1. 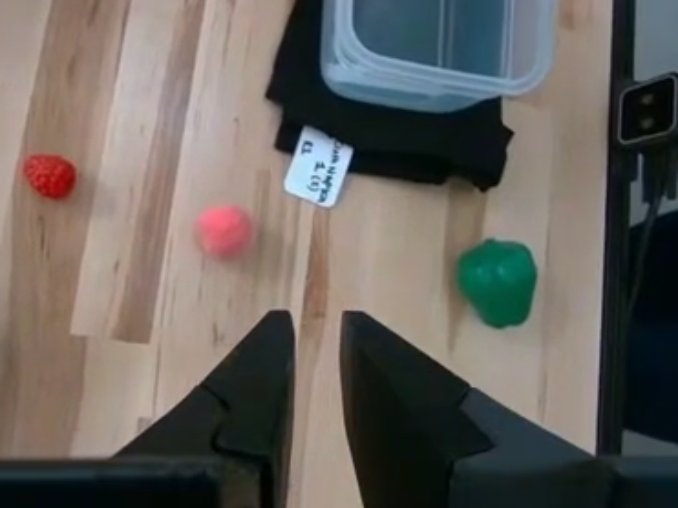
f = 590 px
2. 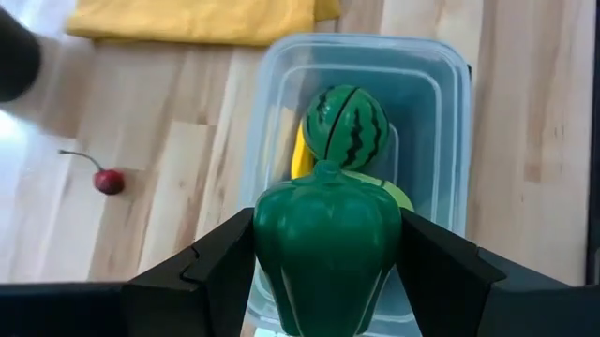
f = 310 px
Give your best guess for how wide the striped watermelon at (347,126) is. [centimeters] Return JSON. {"answer_cm": 5.8}
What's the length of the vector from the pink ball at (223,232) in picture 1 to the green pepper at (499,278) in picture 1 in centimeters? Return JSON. {"answer_cm": 17.0}
